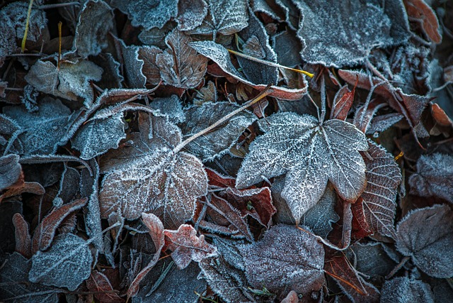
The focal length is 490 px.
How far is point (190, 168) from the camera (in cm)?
33.5
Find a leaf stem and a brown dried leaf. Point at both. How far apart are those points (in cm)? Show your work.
Leaf stem: pixel (224, 118), depth ≈ 34.3 cm
Brown dried leaf: pixel (151, 175), depth ≈ 33.5 cm
Offset in the image plane ≈ 6.3 cm
Depth offset = 34.3 - 33.5 = 0.8 cm
Total distance = √(offset in the image plane² + depth offset²) = √(6.3² + 0.8²) = 6.4 cm
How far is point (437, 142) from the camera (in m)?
0.390
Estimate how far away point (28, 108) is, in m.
0.361
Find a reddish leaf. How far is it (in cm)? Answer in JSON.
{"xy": [158, 245], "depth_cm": 33.1}
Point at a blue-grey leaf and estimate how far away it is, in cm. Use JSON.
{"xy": [41, 125], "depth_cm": 35.6}
